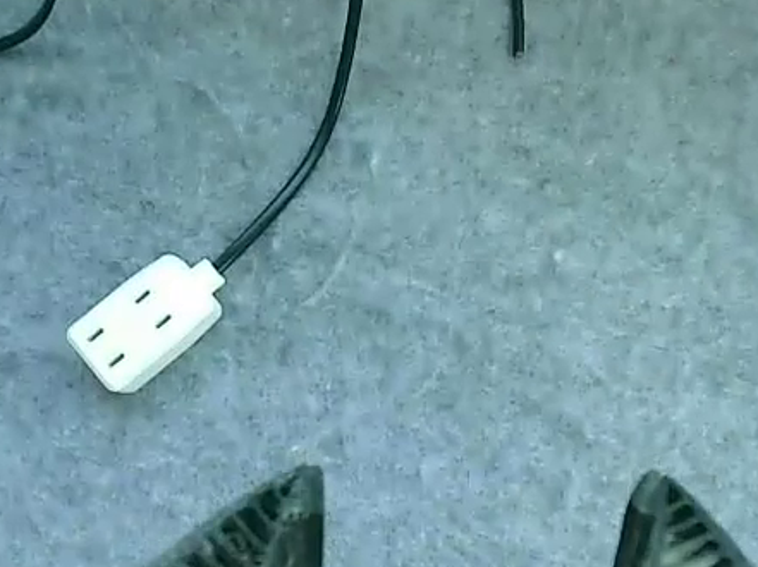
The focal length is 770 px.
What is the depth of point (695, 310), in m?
0.29
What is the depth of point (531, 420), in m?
0.29
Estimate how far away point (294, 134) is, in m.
0.30
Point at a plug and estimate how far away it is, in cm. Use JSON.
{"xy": [164, 306], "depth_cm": 28.2}
